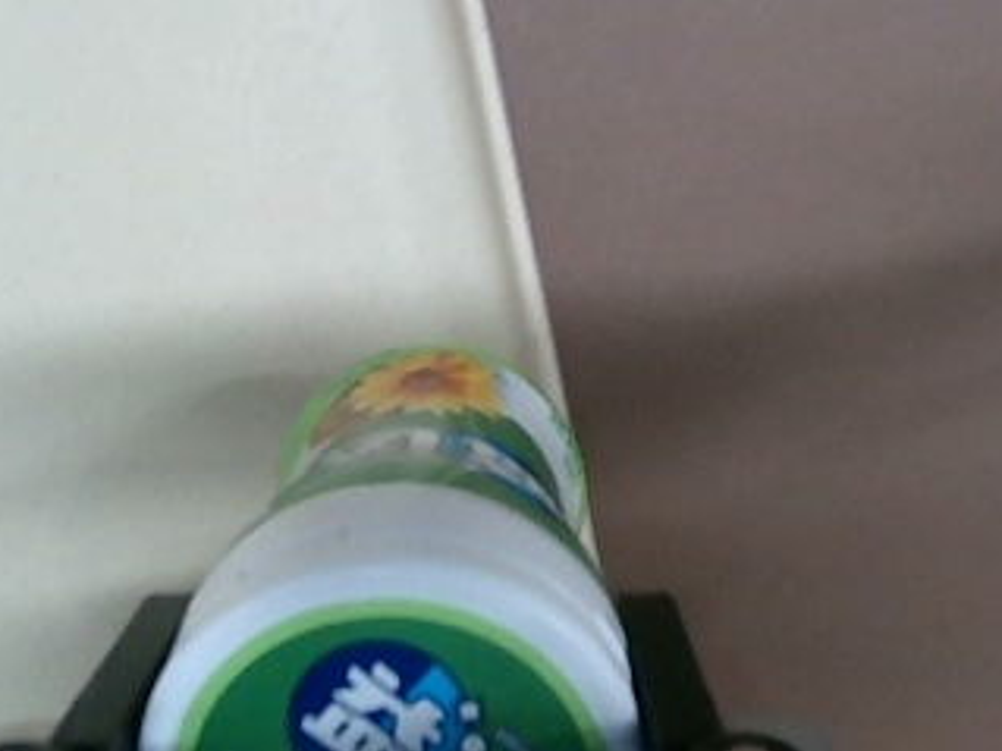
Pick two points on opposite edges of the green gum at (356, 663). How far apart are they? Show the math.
True size ≈ 4.6 cm
Endpoints: (168, 663), (629, 663)
Size in pixels = 629 − 168 = 461 px
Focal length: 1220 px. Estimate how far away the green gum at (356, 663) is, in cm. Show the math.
Distance from the camera = focal length × true size / size in pixels = 1220 × 4.6 / 461 = 12.2 cm
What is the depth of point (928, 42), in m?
0.221
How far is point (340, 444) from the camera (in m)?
0.166
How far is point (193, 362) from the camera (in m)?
0.227
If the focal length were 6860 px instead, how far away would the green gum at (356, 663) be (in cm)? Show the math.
Distance from the camera = focal length × true size / size in pixels = 6860 × 4.6 / 461 = 68.5 cm
